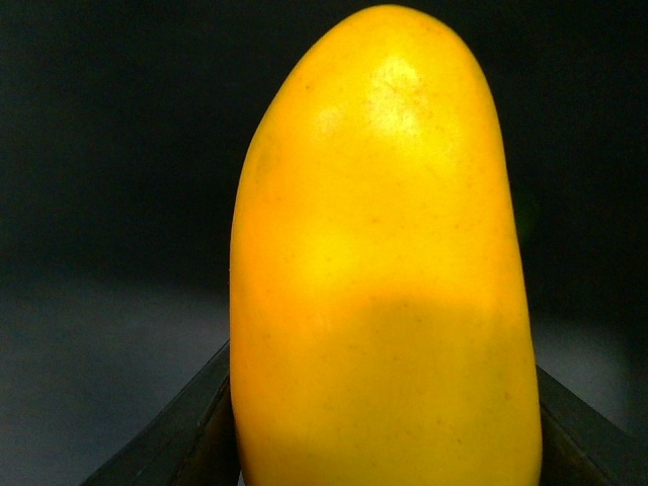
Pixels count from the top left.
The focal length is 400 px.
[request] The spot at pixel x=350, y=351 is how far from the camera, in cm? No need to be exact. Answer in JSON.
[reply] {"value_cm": 6}
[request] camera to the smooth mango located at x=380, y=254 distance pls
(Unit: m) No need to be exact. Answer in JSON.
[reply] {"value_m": 0.06}
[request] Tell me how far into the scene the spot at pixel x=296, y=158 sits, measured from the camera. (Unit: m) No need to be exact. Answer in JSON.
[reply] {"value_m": 0.06}
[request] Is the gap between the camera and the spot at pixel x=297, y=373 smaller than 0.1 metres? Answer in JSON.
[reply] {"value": true}
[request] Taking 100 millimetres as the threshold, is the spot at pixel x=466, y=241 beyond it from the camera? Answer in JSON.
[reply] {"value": false}
